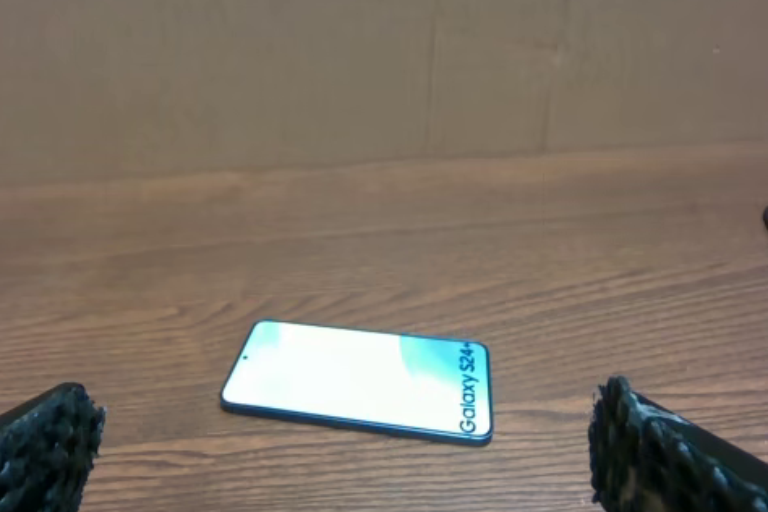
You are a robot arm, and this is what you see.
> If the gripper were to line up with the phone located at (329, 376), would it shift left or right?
Left.
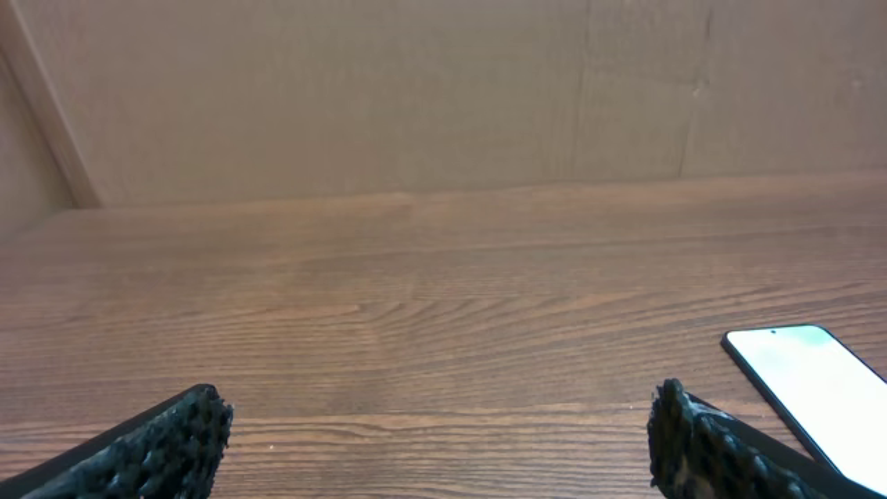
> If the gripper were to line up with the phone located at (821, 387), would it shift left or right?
Right.
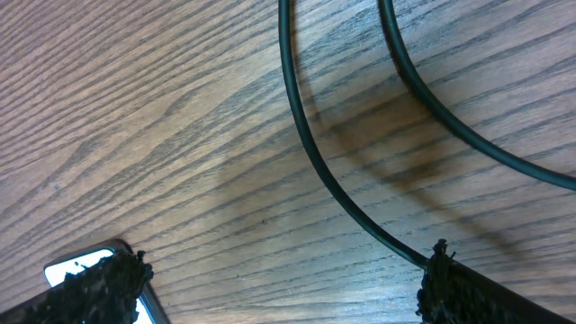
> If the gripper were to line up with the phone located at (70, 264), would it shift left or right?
Left.
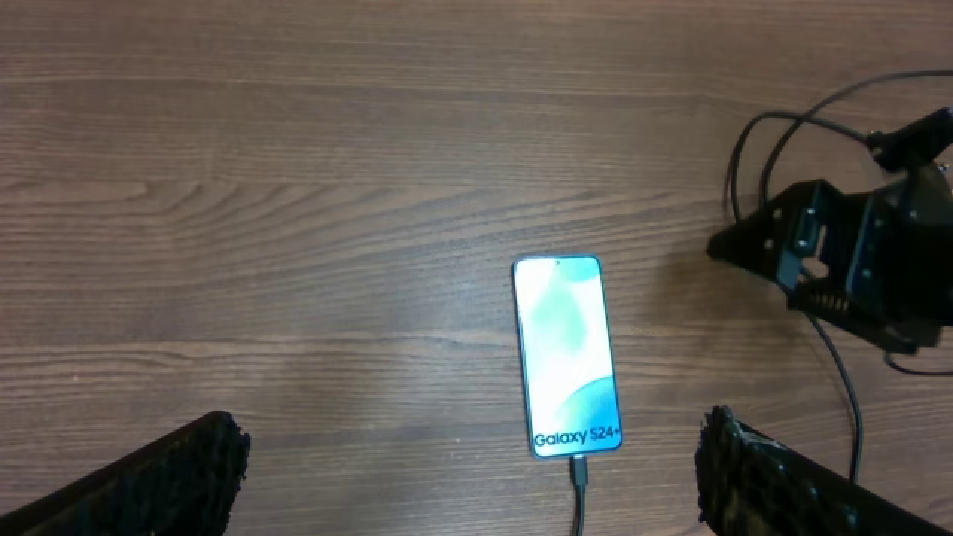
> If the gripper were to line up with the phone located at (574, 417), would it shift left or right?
Right.
